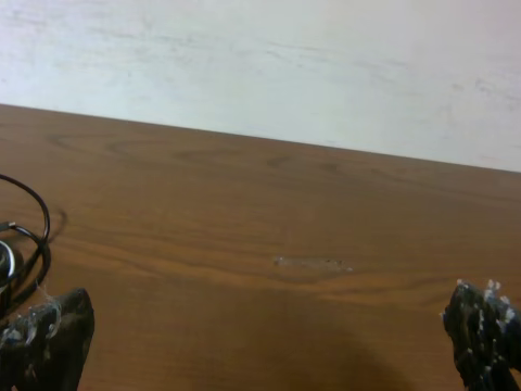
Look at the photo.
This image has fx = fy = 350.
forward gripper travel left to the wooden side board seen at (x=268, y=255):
23 cm.
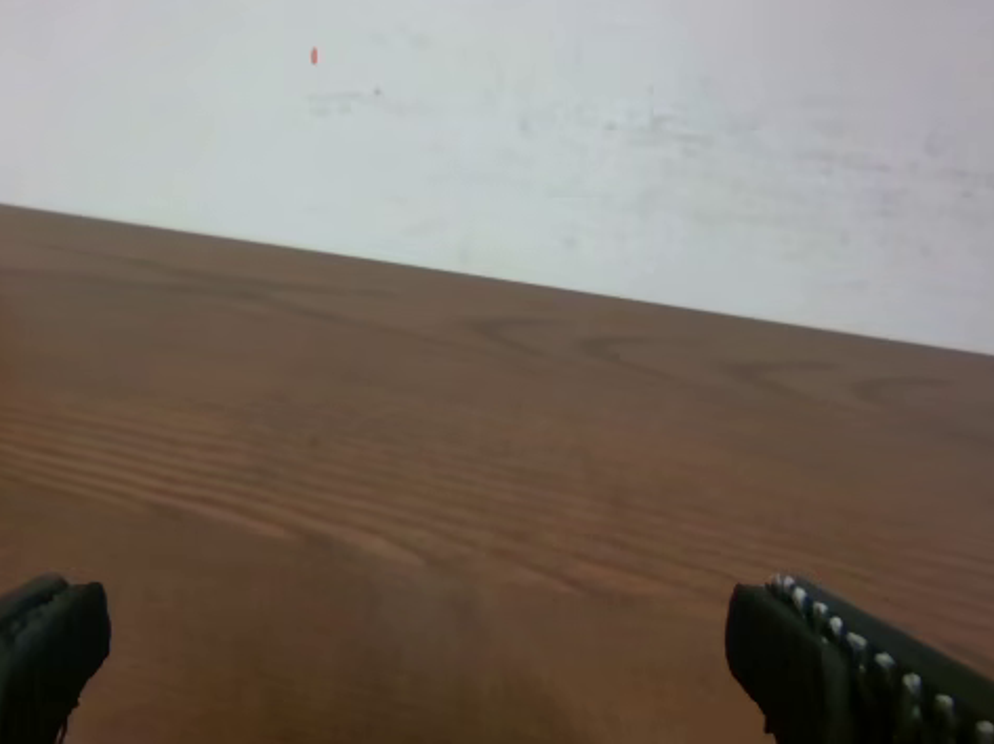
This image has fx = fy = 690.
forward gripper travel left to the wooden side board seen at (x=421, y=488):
23 cm.
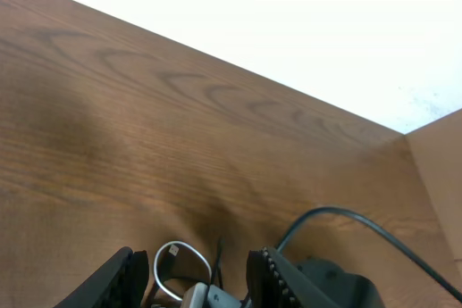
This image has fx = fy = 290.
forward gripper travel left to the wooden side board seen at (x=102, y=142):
31 cm.
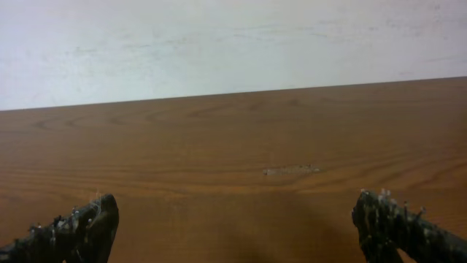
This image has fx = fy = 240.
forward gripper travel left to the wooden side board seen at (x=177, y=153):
29 cm.
